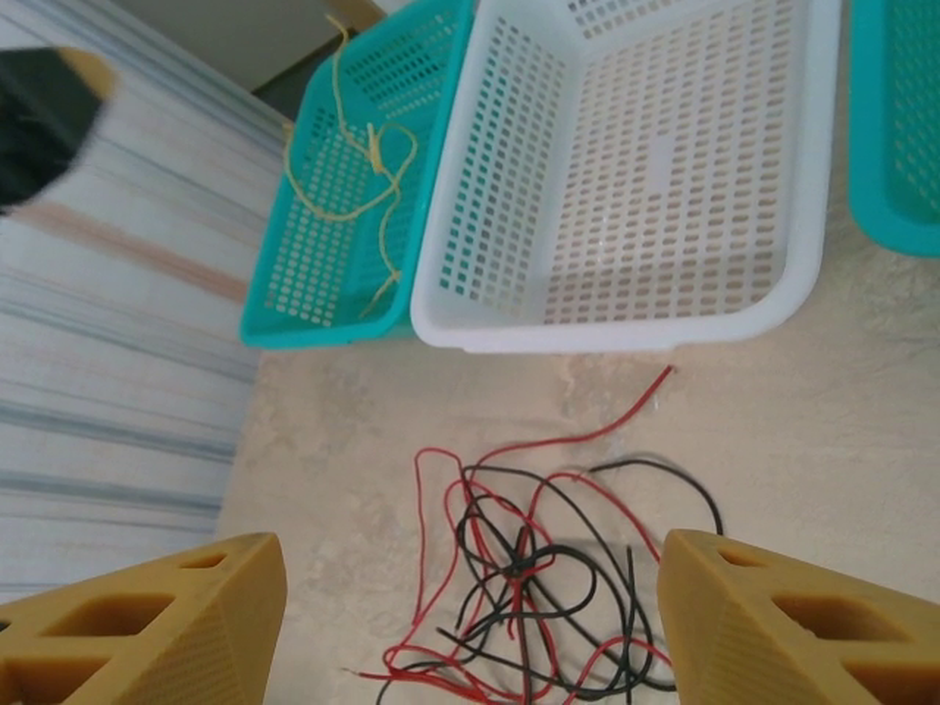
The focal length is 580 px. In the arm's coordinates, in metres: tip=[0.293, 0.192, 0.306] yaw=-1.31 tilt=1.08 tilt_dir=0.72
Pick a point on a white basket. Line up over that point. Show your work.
White basket: at (632, 191)
Going straight down, the gripper lands at: (841, 603)
Gap right in the picture: about -0.070 m
Gap up in the picture: about 0.295 m
Picture right, in the arm's axes = (cos(yaw), sin(yaw)) = (cos(-1.31), sin(-1.31)) = (0.258, -0.966)
Picture up, in the arm's axes = (-sin(yaw), cos(yaw)) = (0.966, 0.258)
Move = gap right * picture right + gap up * picture up = -0.070 * (0.258, -0.966) + 0.295 * (0.966, 0.258) = (0.267, 0.144) m
New position = tip + move = (0.293, 0.192) + (0.267, 0.144) = (0.560, 0.336) m
Length of the move = sqrt(0.267^2 + 0.144^2) = 0.303 m
Lined up to begin with (within 0.02 m)? 0.303 >= 0.02, so no
